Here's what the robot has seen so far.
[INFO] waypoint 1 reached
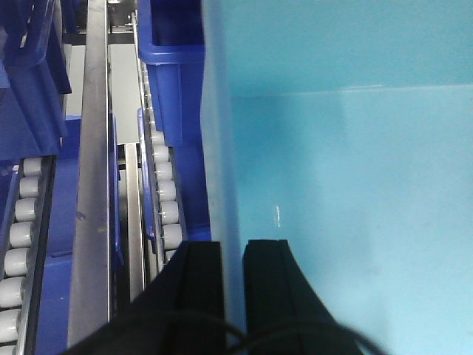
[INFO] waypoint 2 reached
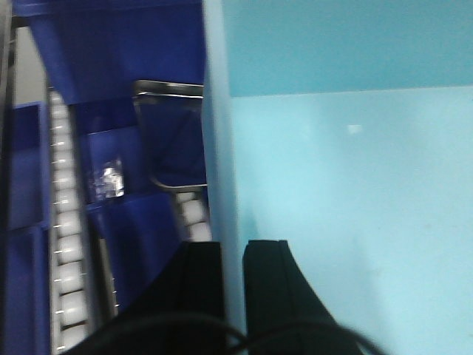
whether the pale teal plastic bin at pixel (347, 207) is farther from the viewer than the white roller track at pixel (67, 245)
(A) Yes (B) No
B

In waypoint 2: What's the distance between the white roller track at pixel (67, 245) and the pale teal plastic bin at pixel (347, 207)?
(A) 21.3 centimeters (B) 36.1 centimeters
B

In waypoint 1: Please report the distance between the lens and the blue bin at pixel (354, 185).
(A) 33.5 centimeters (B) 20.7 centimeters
B

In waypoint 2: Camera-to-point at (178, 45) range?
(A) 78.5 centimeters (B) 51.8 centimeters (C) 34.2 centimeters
B

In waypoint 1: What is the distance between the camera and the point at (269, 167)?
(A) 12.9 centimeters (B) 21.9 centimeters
B

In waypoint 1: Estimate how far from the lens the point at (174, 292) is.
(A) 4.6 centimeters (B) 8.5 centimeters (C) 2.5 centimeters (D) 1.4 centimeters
B

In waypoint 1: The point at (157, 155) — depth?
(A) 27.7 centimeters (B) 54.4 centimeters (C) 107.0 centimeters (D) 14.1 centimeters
B

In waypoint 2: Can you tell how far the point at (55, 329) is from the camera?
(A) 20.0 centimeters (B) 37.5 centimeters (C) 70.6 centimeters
B

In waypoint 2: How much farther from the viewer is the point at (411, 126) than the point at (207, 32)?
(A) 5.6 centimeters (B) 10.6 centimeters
B

